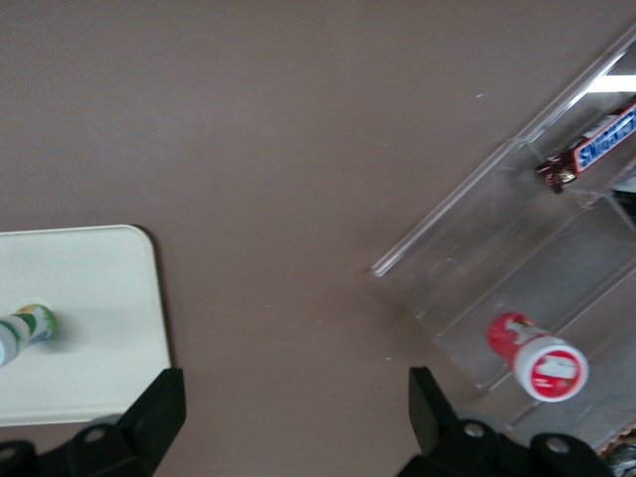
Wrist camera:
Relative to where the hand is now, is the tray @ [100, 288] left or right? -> left
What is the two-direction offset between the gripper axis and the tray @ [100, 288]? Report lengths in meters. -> left 0.280; down 0.055
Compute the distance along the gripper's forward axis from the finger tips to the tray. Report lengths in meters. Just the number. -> 0.334
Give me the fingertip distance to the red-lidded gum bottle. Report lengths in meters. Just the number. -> 0.261
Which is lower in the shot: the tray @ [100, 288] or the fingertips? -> the fingertips
